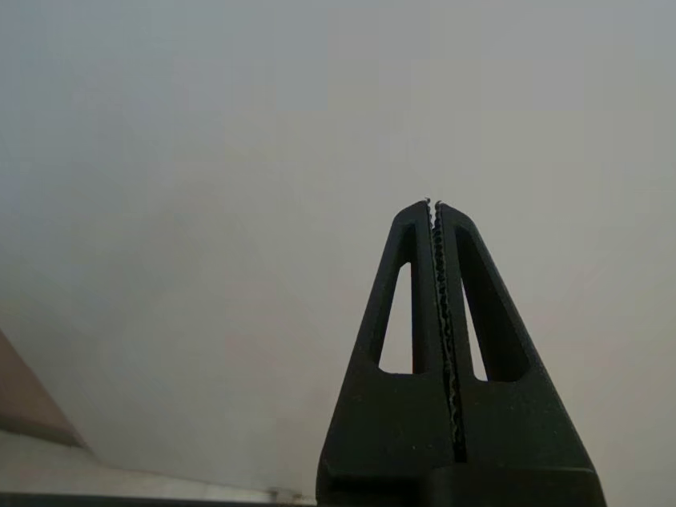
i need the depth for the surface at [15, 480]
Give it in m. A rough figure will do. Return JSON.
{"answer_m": 0.91}
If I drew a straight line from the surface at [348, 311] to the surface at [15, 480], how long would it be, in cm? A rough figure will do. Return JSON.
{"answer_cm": 77}
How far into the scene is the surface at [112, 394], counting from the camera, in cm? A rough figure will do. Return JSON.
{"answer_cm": 72}
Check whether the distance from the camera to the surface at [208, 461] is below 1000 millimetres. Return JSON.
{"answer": true}
